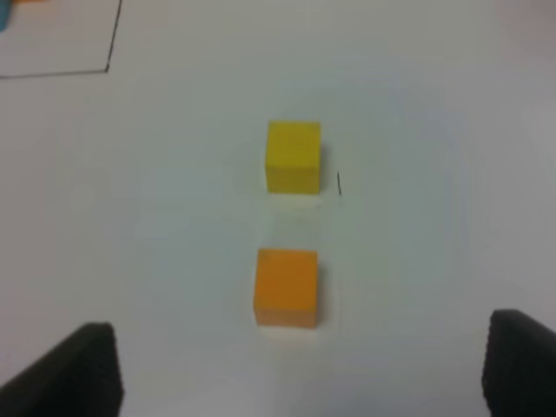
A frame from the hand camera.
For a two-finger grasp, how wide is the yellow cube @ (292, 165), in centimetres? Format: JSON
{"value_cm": 3.4}

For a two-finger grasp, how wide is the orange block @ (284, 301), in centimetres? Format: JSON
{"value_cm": 3.5}

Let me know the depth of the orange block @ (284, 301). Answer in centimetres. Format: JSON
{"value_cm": 29.6}

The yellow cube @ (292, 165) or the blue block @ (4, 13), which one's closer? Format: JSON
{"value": "yellow cube"}

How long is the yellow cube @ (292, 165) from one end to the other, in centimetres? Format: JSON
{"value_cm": 4.8}

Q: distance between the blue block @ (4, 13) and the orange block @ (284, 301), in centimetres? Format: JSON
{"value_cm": 36.8}

